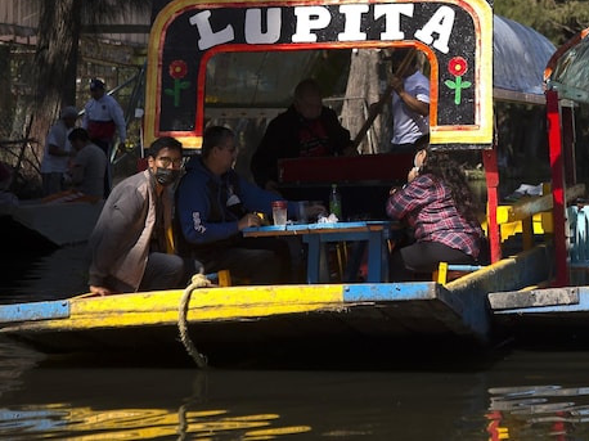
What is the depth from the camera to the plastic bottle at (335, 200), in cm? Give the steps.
Edge pixels: (335, 184), (337, 220)
True size across the line of sight ~ 25.2 cm
Size in pixels = sqrt((337 - 335)**2 + (220 - 184)**2) = 36 px
Focal length ~ 1440 px
Depth = focal length * true size / size in pixels = 1440 * 25.2 / 36 = 1008.0 cm
